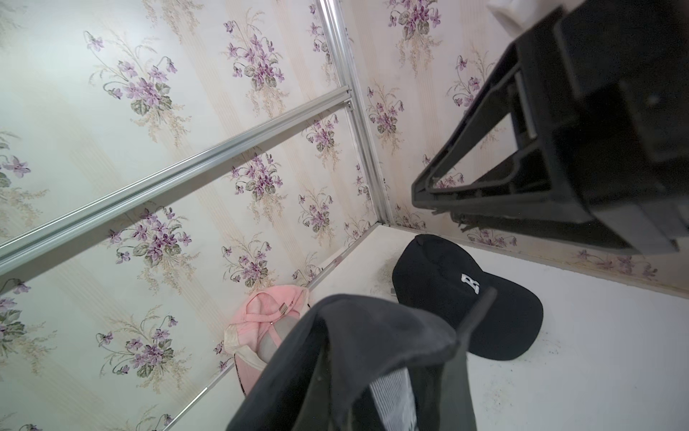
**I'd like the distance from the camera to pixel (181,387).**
About 505mm.

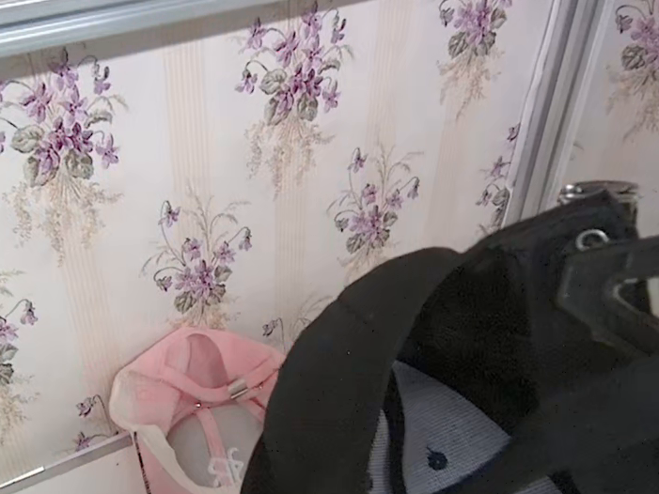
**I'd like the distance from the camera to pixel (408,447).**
About 222mm.

